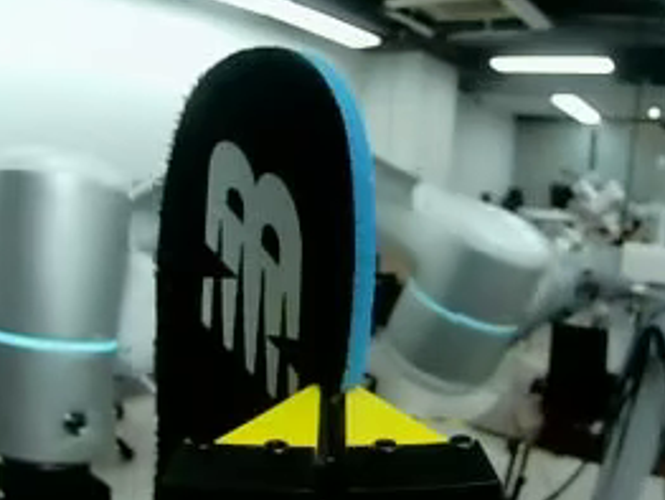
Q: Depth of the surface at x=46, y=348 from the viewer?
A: 26.9 cm.
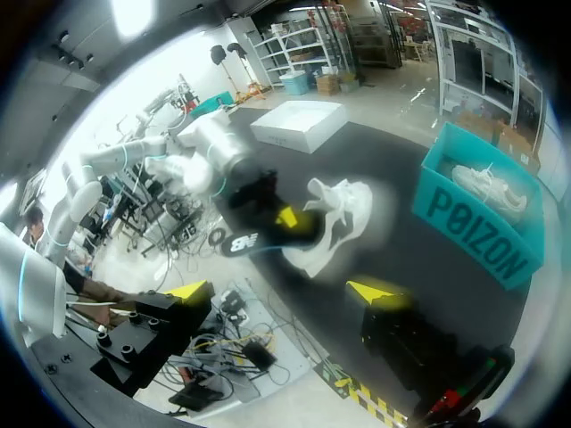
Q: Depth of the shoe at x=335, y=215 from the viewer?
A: 40.9 cm.
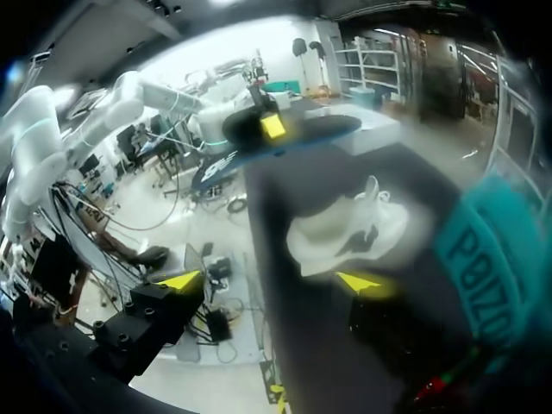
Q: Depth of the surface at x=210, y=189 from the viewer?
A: 207.3 cm.
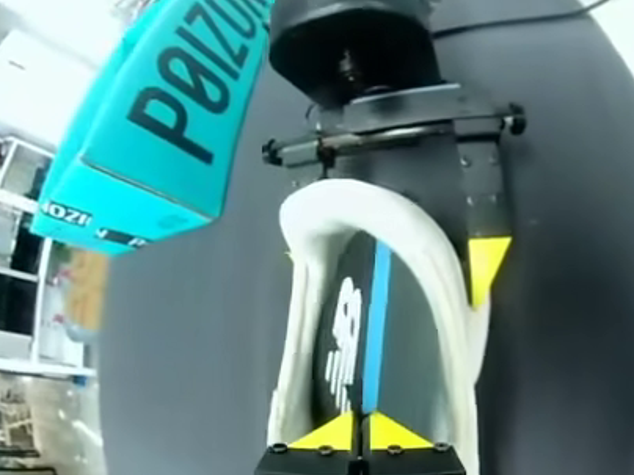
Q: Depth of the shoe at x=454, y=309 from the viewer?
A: 12.5 cm.
